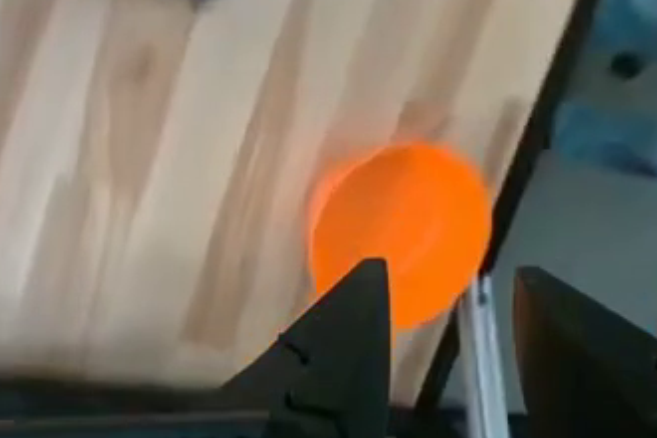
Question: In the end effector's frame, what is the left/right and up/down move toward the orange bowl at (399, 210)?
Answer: Left 0.5 inches, then down 4.3 inches

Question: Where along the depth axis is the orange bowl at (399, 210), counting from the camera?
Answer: 16.7 inches

